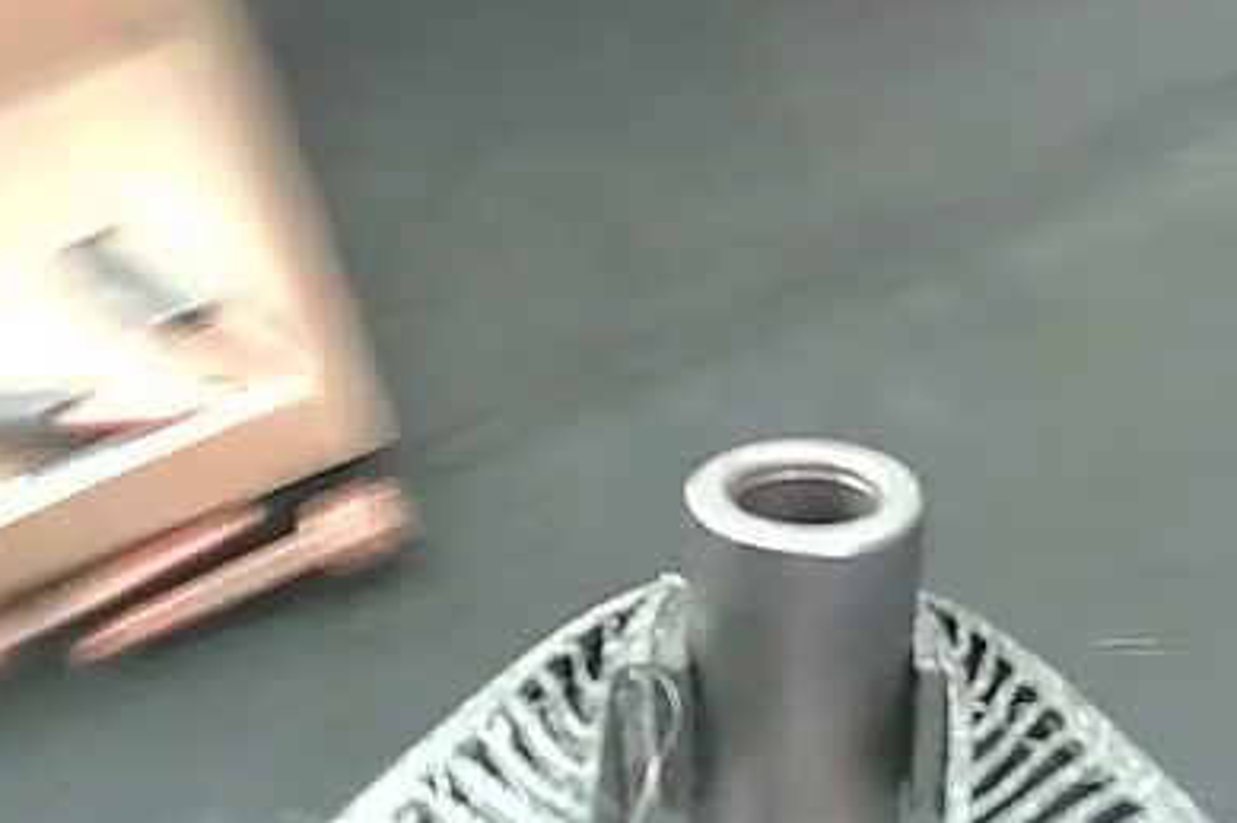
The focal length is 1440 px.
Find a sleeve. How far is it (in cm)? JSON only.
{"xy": [806, 729], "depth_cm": 12.2}
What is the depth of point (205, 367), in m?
0.351
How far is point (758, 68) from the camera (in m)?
0.370
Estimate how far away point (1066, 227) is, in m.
0.344
